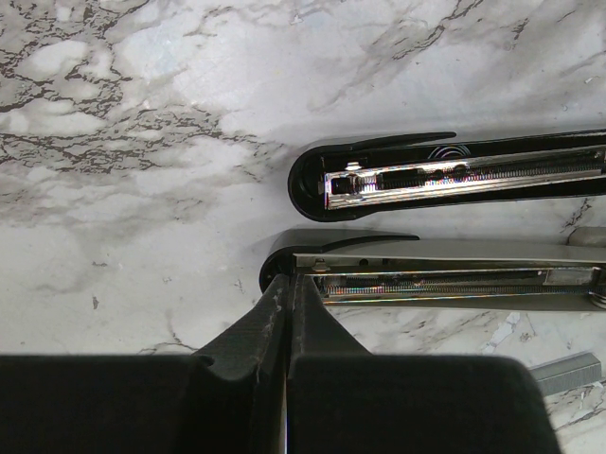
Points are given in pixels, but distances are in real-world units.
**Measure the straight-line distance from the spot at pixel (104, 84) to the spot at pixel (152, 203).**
1.9 in.

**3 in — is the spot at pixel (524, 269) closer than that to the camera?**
No.

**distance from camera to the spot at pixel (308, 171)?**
5.6 in.

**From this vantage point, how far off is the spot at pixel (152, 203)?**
6.7 in.

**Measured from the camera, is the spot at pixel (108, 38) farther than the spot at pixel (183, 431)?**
Yes.

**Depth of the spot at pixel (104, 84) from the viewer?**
6.0 in.

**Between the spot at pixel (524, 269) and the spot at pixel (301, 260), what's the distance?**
3.5 in.

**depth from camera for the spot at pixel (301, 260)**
6.3 in.

